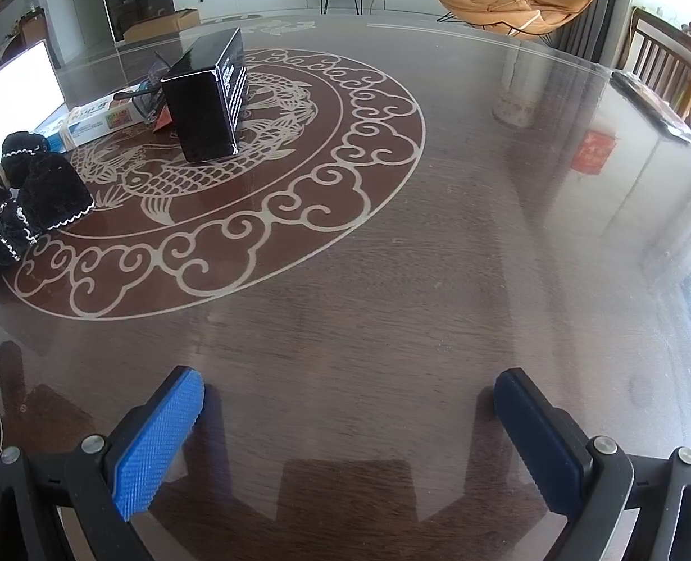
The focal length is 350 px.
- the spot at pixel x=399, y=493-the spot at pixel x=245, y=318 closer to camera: spot at pixel x=399, y=493
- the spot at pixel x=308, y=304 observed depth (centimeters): 13.3
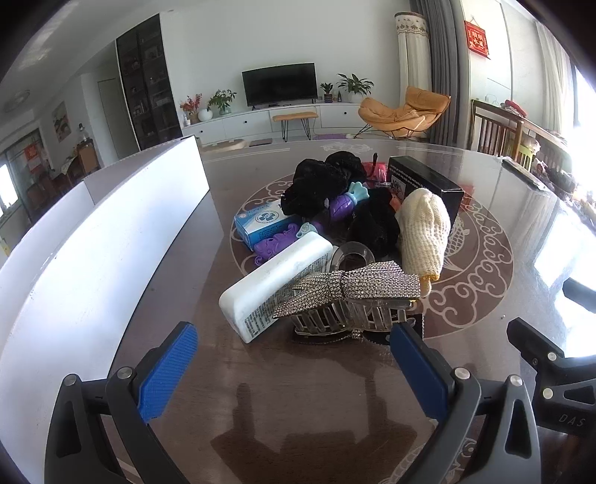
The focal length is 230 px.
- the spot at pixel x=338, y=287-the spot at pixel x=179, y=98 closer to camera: spot at pixel x=338, y=287
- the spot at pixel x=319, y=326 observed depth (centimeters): 13.9
